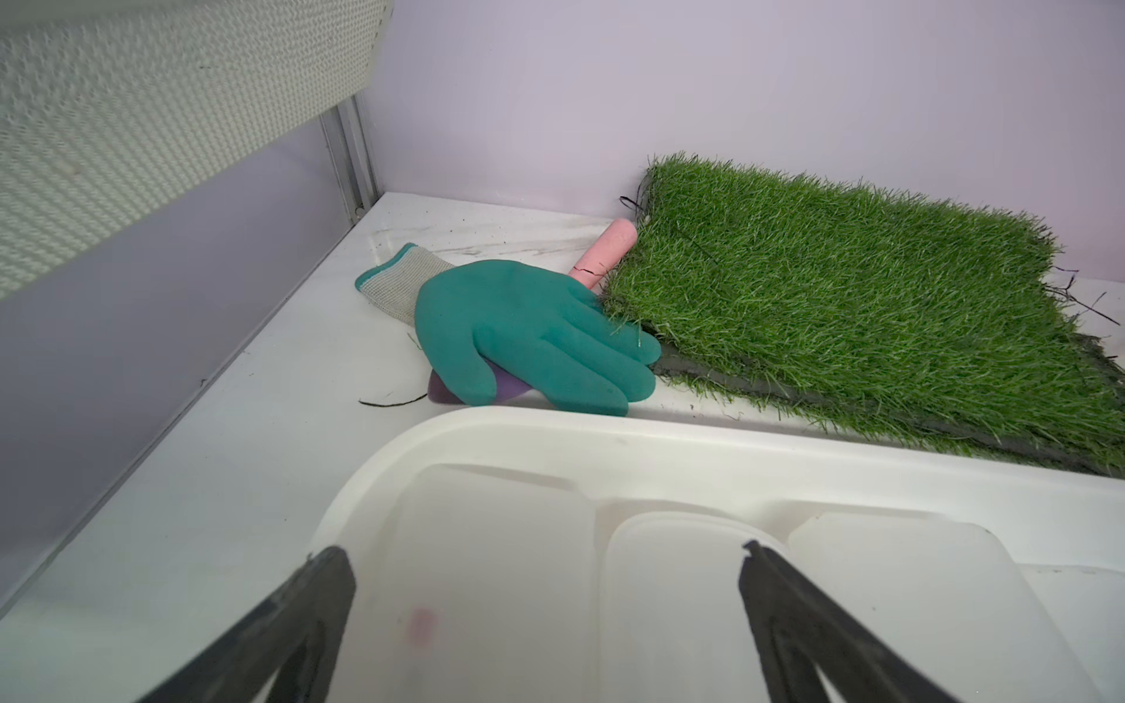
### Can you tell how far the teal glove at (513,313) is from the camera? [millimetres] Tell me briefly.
The teal glove at (513,313) appears at a camera distance of 264 millimetres.

